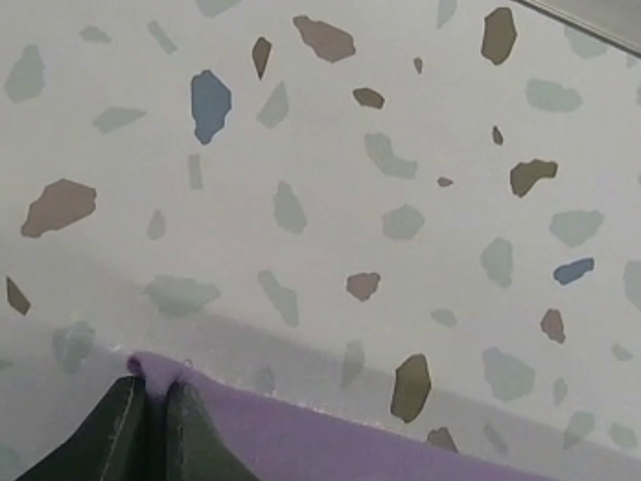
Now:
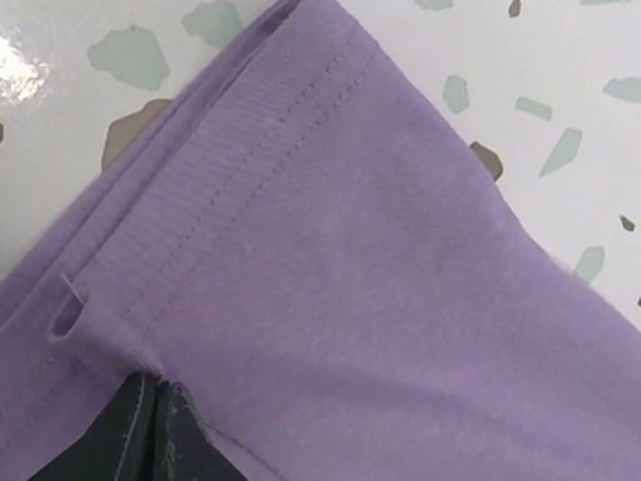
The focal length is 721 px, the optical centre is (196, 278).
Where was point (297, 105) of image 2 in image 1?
out of view
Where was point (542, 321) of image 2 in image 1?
out of view
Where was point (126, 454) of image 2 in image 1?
on the gripper
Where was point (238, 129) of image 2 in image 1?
out of view
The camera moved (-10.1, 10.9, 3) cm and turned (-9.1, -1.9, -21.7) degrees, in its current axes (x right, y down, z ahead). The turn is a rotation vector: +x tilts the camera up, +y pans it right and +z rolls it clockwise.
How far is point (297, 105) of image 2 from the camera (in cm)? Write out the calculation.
Match in image 1: out of view, so can't triangulate
Depth ≈ 16.1 cm
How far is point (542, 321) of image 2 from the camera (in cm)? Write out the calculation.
Match in image 1: out of view, so can't triangulate
Depth ≈ 18.2 cm
